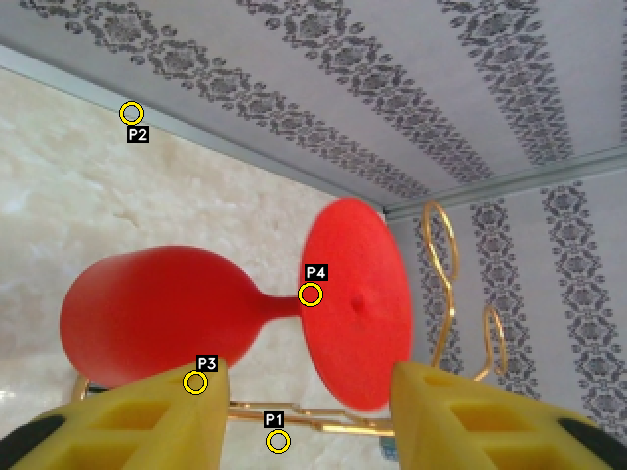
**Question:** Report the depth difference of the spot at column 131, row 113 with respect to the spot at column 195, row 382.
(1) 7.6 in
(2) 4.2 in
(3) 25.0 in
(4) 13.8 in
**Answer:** 4

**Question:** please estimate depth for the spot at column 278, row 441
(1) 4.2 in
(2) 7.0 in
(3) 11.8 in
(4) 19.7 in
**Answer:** 4

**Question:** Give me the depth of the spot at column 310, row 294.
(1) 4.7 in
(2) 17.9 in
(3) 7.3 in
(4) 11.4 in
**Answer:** 1

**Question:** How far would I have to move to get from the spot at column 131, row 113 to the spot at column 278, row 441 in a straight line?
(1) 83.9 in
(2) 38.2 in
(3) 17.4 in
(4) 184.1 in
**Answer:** 3

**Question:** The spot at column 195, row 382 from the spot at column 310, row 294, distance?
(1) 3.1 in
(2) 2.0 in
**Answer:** 2

